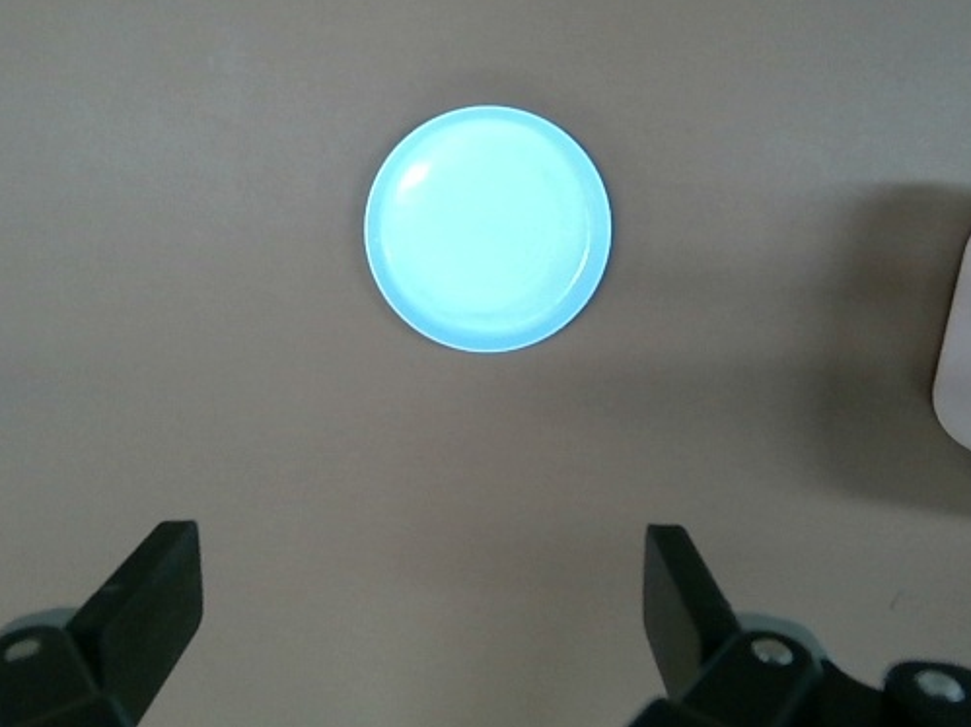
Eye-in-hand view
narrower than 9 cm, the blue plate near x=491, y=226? No
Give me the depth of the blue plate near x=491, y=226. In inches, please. 23.0 in.
